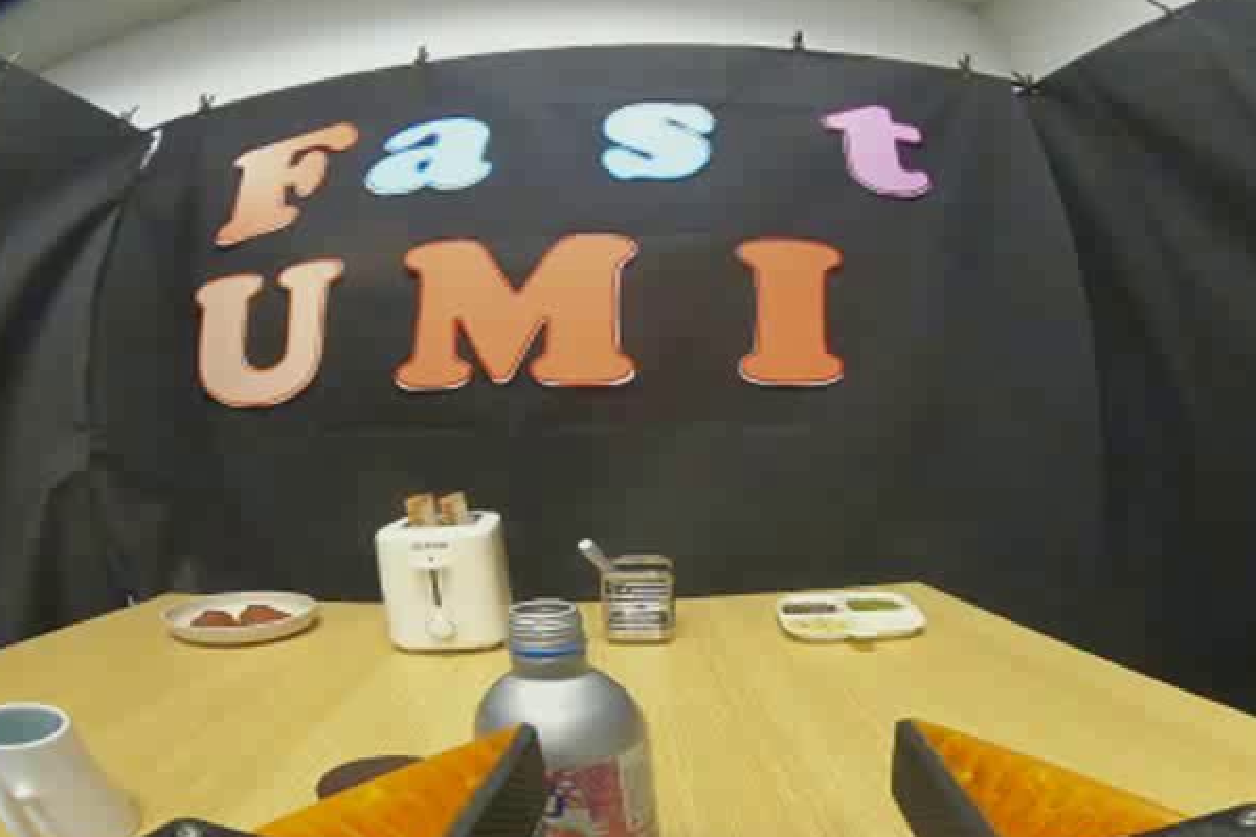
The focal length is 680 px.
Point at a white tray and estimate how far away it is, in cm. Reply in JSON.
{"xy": [850, 616], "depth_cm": 78.5}
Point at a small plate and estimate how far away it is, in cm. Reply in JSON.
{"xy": [239, 618], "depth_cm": 71.4}
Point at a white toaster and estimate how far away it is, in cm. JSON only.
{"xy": [442, 576], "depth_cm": 70.5}
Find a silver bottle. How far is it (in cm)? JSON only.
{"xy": [585, 764], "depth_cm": 22.5}
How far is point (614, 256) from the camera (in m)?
0.991
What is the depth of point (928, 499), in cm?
101.5
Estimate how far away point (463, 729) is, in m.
0.494
